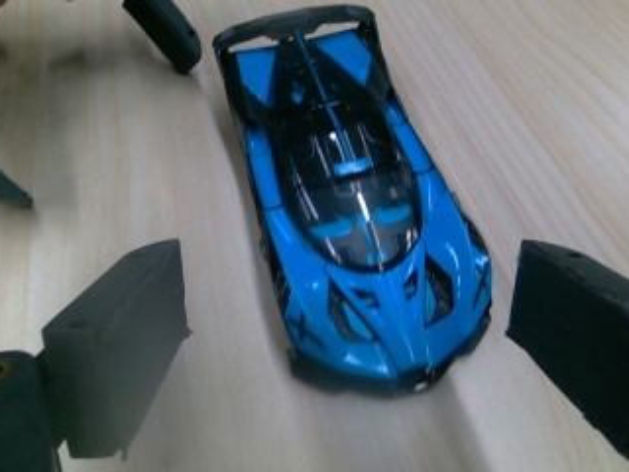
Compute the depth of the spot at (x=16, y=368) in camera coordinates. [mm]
60
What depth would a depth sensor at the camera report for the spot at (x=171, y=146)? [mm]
187
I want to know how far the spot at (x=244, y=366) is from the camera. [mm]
138
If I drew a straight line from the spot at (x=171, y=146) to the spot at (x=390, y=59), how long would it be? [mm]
114
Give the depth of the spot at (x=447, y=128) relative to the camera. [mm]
189
